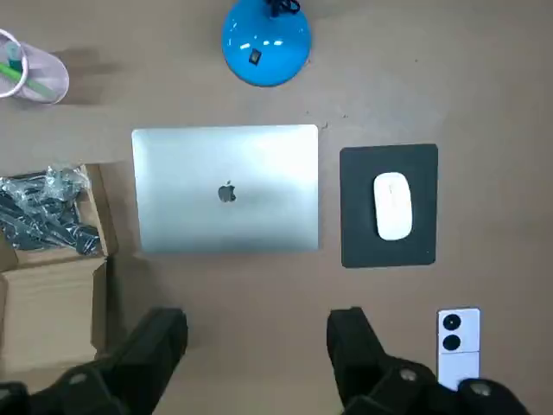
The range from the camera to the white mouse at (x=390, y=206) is 54 centimeters.
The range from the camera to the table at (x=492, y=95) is 54 centimeters.
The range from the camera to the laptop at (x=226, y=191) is 56 centimeters.
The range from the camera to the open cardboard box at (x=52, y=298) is 54 centimeters.
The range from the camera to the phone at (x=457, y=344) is 60 centimeters.
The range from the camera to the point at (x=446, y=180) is 56 centimeters.
